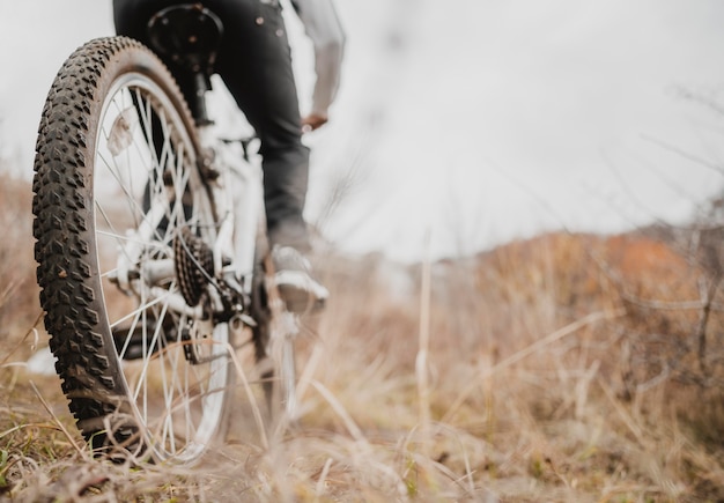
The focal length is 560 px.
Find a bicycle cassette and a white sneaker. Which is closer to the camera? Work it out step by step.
Bicycle cassette: pixel (192, 265), depth ~ 92.7 cm
White sneaker: pixel (297, 281), depth ~ 108.1 cm
Compare the depths: 92.7 < 108.1
Answer: bicycle cassette
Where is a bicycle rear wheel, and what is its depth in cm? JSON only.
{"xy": [130, 256], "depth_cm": 89.6}
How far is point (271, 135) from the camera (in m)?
1.152
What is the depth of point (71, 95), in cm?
69.4
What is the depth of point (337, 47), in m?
1.167
